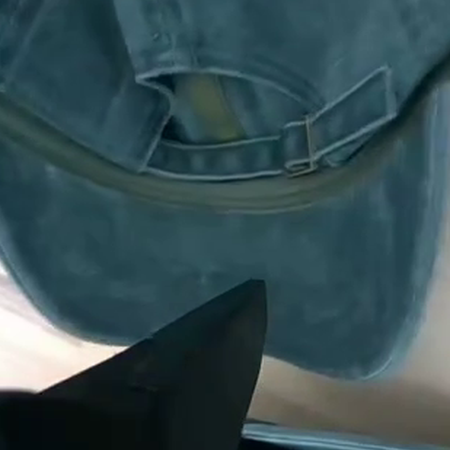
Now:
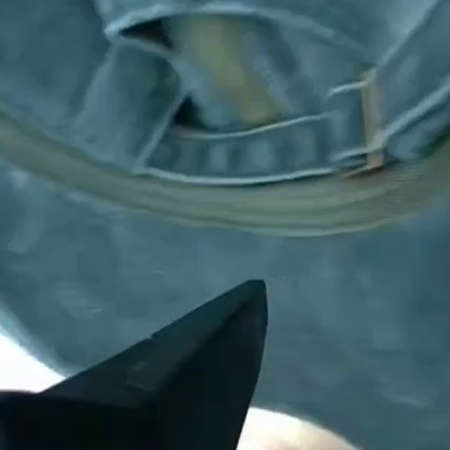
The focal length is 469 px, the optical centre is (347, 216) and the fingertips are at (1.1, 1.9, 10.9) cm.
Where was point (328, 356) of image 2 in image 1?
[277, 293]
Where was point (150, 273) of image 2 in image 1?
[139, 243]
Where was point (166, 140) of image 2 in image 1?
[159, 149]
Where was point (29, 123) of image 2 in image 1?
[68, 134]
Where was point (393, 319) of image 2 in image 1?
[318, 262]
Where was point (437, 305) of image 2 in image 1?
[346, 251]
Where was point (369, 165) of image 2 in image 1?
[307, 169]
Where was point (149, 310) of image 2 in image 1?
[134, 274]
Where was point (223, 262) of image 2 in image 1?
[197, 233]
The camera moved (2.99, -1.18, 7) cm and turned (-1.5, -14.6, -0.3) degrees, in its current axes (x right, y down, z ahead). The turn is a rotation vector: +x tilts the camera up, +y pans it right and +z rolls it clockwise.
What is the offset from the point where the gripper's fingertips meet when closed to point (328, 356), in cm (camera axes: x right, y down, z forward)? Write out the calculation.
Same point in image 1: (277, 293)
Lens distortion: small
Without the rotation = (277, 293) rotated by (1.5, 14.6, 0.3) degrees = (397, 280)
Shift in y = 280 - 356 = -76 px
Pixels from centre = 280 - 216 = 64 px
Depth = (focal length * move down - pixels from centre * move ahead) / shift = (469 * (-1.18) - 64 * 7) / (-76) = (-553.42 - 448) / (-76) = -1001.42 / (-76) = 13.2 cm
Right of the camera = (x - centre x) * depth / focal length = (328 - 347) * 13.2 / 469 = -0.5 cm
Down from the camera = (y - centre y) * depth / focal length = (356 - 216) * 13.2 / 469 = 3.9 cm
Offset = (right, down, depth) - fingertips = (-0.5, 3.9, 13.2) - (1.1, 1.9, 10.9) = (-1.6, 2.0, 2.3) cm
Between the fingers? no
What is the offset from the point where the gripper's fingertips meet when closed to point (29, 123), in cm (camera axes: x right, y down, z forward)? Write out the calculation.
Same point in image 1: (68, 134)
Lens distortion: small
Without the rotation = (68, 134) rotated by (1.5, 14.6, 0.3) degrees = (211, 130)
Shift in x = 211 - 29 = 182 px
Pixels from centre = 211 - 347 = -136 px
Depth = (focal length * move right - pixels from centre * move ahead) / shift = (469 * 2.99 - (-136) * 7) / 182 = (1402.31 - (-952)) / 182 = 2354.31 / 182 = 12.9 cm
Right of the camera = (x - centre x) * depth / focal length = (29 - 347) * 12.9 / 469 = -8.7 cm
Down from the camera = (y - centre y) * depth / focal length = (123 - 216) * 12.9 / 469 = -2.6 cm
Offset = (right, down, depth) - fingertips = (-8.7, -2.6, 12.9) - (1.1, 1.9, 10.9) = (-9.8, -4.5, 2.0) cm
Between the fingers? no
